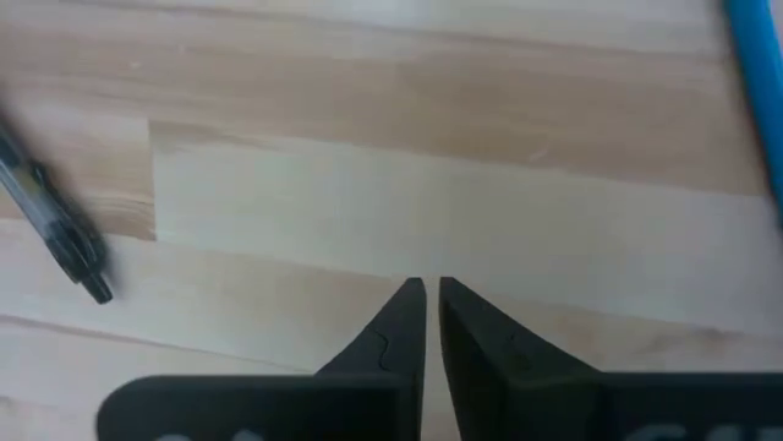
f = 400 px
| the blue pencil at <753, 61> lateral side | Right |
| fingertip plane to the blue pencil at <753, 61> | 1.8 cm |
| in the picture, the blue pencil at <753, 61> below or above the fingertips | Above |
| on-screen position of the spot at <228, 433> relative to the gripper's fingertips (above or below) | Below |
